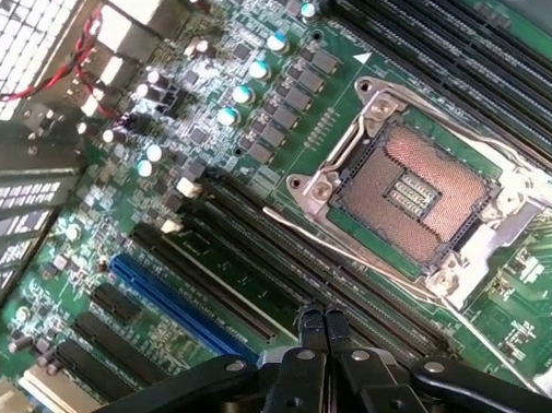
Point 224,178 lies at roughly 8.2 in from the camera.
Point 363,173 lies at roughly 7.8 in from the camera.
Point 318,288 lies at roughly 8.3 in from the camera.
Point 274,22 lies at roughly 8.0 in from the camera.
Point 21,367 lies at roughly 9.8 in from the camera.
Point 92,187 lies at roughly 9.1 in from the camera.
